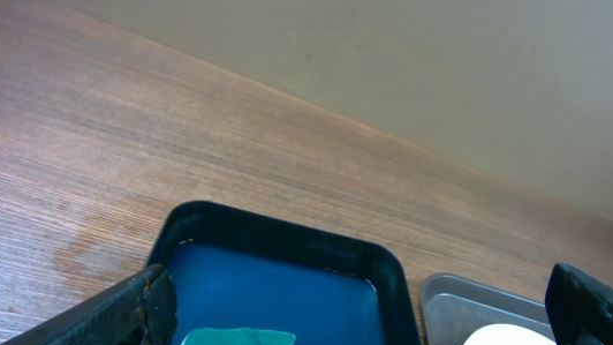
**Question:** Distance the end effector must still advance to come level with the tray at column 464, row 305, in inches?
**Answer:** 7.6

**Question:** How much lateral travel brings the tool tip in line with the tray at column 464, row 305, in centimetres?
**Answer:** right: 10.2

